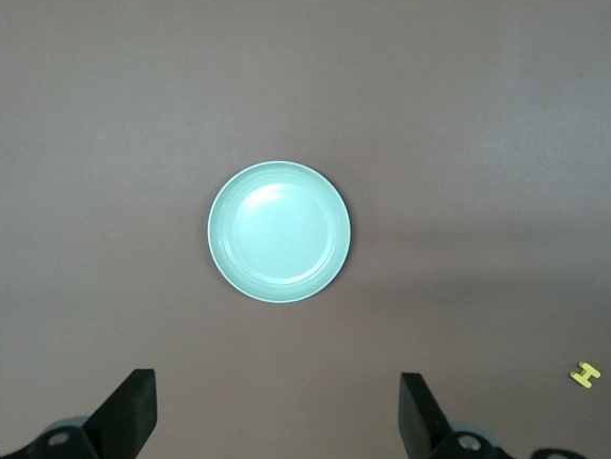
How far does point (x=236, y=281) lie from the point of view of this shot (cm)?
That's 59.4 cm.
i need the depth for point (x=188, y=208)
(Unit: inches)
That's 23.8 in.
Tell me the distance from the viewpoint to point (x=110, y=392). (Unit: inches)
Roughly 25.1 in.
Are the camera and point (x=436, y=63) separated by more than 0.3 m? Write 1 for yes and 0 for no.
1
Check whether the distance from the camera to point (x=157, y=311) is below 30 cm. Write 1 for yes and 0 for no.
0
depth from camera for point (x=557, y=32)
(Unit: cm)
Roughly 57.3 cm.
